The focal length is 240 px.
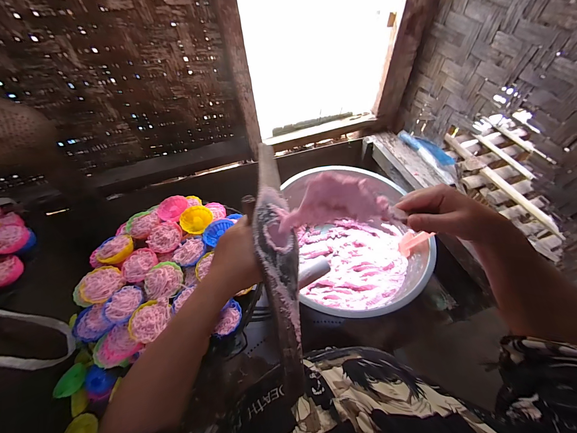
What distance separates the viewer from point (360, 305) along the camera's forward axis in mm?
560

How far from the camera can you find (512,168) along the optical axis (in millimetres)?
734

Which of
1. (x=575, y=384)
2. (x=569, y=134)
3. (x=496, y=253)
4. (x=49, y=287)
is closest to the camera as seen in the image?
(x=575, y=384)

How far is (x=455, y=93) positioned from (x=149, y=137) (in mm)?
909

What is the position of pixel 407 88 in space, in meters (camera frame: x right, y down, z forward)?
(0.398, -0.427, 0.818)

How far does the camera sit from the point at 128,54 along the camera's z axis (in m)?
0.594

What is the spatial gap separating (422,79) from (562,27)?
0.336 m

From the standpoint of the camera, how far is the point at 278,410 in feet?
0.918

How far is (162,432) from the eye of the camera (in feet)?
0.804

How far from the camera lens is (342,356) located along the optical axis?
35.3 centimetres

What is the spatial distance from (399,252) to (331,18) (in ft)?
2.303

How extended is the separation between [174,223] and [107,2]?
1.602ft

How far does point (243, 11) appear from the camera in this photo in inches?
25.27

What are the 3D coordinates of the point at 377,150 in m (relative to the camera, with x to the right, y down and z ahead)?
(0.273, -0.204, 0.753)

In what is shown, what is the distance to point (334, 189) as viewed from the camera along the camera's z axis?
0.751ft

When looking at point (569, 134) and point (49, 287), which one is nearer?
point (569, 134)

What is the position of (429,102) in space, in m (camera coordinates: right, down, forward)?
(0.441, -0.358, 0.768)

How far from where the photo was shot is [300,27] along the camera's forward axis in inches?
28.14

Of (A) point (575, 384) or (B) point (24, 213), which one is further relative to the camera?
(B) point (24, 213)

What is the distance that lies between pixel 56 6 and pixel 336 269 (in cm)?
86.1

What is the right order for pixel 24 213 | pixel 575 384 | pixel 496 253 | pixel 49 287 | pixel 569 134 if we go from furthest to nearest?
pixel 49 287 > pixel 24 213 > pixel 569 134 > pixel 496 253 > pixel 575 384

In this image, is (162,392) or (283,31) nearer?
(162,392)

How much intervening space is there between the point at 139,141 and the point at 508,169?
3.735 ft
